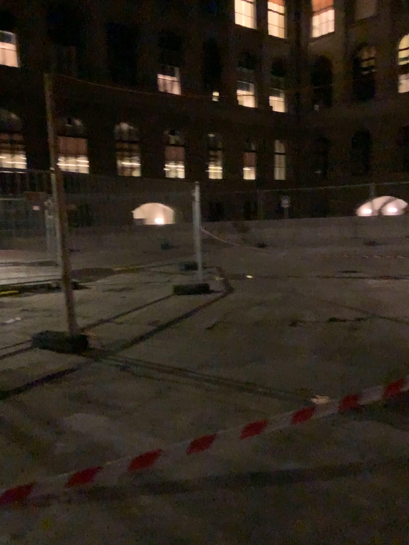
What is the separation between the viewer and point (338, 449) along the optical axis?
2.69 metres

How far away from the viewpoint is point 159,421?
10.3ft

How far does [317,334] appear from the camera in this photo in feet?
16.2

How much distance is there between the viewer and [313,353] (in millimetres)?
4367

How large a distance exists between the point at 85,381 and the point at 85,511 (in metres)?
1.81

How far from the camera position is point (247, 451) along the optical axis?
2711 mm

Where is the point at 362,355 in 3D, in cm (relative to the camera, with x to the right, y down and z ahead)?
(149, 84, 427)

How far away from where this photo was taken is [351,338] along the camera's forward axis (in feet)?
15.6

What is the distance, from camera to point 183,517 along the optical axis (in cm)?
213

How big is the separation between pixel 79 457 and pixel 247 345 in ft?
7.89

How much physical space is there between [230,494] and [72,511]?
2.57 ft

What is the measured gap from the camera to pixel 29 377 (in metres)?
4.08

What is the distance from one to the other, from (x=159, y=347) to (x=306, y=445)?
2.40m

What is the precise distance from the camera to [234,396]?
3553 mm

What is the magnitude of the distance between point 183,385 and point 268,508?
1727 mm

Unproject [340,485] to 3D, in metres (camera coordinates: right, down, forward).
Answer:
(0.70, 1.12, 2.32)

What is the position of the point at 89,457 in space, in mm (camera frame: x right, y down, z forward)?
(-684, 1147, 2719)
